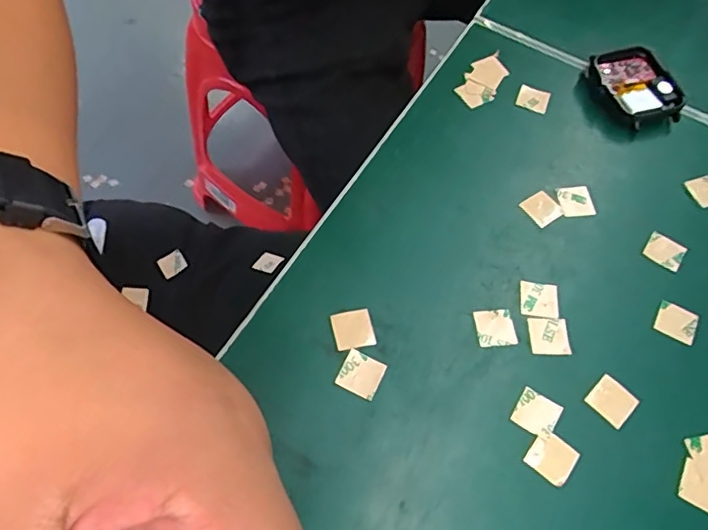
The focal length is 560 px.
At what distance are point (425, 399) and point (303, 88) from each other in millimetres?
420

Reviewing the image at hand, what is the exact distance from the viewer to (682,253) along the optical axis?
246 mm

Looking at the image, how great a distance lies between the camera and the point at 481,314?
0.742 ft

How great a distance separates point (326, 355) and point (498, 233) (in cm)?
9.4

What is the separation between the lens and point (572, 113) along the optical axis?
0.28 meters

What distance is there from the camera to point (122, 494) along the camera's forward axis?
124mm

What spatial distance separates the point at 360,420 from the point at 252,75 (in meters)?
0.50

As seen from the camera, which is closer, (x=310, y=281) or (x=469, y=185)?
(x=310, y=281)

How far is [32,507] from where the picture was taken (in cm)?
11.6

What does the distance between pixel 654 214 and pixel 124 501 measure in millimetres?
242

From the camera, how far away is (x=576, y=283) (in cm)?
23.7

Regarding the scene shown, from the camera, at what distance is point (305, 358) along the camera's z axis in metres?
0.21

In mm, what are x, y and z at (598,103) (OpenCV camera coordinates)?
(124, -82, 287)

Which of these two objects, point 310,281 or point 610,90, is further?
point 610,90

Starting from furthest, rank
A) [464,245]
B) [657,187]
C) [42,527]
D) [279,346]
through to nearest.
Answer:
1. [657,187]
2. [464,245]
3. [279,346]
4. [42,527]

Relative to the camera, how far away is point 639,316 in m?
0.23

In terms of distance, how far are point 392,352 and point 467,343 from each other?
0.03 metres

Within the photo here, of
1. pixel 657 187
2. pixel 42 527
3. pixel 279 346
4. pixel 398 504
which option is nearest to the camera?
pixel 42 527

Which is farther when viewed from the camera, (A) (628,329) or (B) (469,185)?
(B) (469,185)

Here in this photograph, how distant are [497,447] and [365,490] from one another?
0.164 feet

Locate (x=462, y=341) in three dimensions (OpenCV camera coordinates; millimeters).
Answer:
(43, 30, 222)

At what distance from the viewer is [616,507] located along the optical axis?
0.20 m

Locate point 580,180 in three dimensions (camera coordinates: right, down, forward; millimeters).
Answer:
(106, -40, 263)
